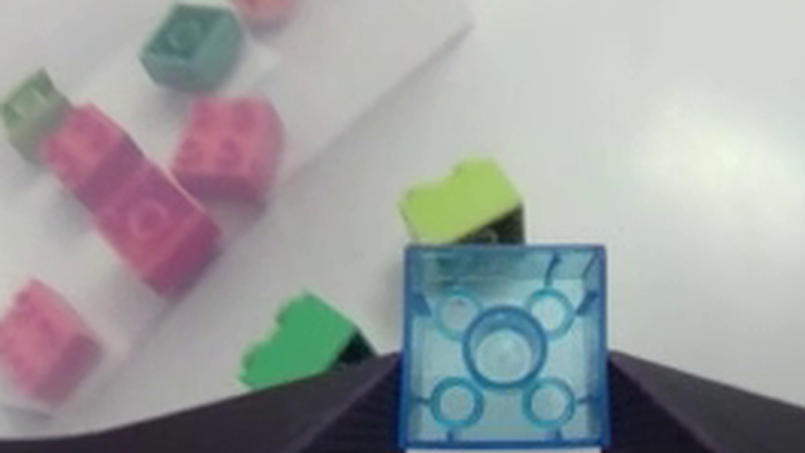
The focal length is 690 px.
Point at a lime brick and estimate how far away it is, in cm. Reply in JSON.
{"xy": [466, 199], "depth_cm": 19.6}
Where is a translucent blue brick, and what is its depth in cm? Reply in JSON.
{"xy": [505, 348], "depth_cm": 10.4}
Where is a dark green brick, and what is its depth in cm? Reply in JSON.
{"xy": [299, 335], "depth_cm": 17.7}
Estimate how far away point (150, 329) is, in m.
0.212
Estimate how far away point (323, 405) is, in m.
0.074
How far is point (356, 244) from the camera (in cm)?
22.6
